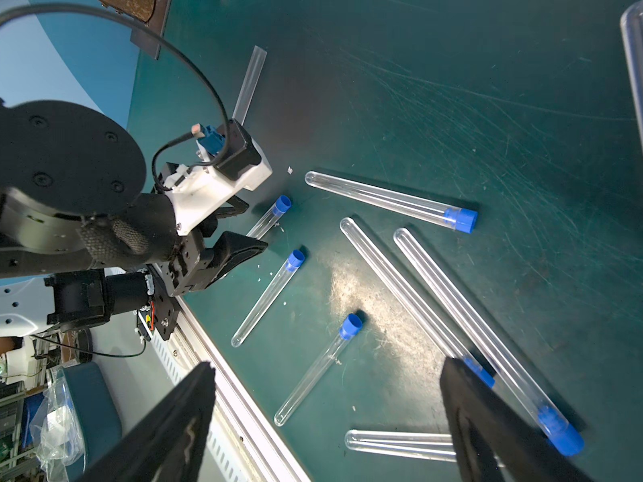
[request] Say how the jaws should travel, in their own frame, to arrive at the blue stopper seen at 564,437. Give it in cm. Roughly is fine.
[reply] right 14cm, down 9cm, forward 3cm
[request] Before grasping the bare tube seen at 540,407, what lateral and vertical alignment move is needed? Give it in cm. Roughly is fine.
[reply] right 14cm, down 9cm
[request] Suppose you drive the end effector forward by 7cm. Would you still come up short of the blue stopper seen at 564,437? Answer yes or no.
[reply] no
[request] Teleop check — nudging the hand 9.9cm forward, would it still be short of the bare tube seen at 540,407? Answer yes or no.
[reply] no
